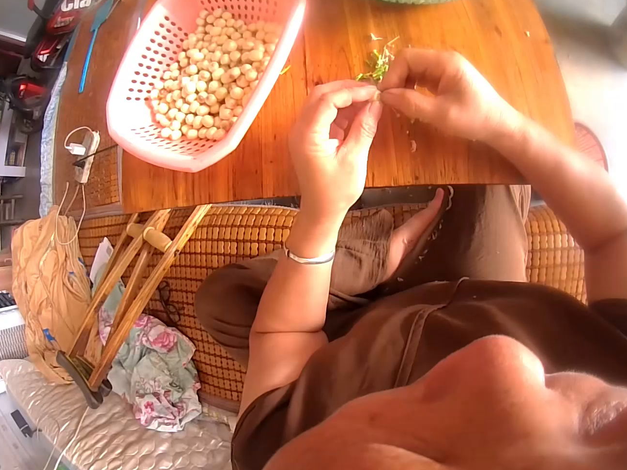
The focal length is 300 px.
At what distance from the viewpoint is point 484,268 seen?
418 mm

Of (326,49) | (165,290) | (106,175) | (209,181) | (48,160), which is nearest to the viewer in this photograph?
(326,49)

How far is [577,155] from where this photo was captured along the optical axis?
0.200 m

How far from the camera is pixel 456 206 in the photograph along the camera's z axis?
19.13 inches

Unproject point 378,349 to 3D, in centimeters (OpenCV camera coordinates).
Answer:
(6.7, 11.8, 28.6)

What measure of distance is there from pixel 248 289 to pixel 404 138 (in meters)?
0.326

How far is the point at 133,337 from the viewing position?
695 mm

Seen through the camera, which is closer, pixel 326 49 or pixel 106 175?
pixel 326 49

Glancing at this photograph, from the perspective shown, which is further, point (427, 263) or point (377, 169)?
point (427, 263)

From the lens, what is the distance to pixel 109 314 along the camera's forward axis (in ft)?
2.452

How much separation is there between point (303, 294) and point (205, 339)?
46.2cm

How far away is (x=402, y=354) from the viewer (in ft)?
0.899

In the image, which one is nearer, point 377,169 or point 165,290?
point 377,169

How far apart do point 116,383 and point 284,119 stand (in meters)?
0.950

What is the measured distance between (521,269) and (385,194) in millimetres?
565

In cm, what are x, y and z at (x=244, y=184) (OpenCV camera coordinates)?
(-8.4, -6.2, 35.5)

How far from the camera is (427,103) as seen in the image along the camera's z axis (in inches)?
8.67

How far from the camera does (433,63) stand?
0.202m

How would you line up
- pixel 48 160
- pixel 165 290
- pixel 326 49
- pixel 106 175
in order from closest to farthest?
pixel 326 49, pixel 165 290, pixel 106 175, pixel 48 160

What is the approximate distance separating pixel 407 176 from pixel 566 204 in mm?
183

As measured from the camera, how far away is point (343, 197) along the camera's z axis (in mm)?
273

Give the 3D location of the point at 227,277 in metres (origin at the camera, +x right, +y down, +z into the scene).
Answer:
(-0.141, 0.070, 0.474)

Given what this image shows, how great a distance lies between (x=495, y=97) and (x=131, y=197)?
50.9 cm
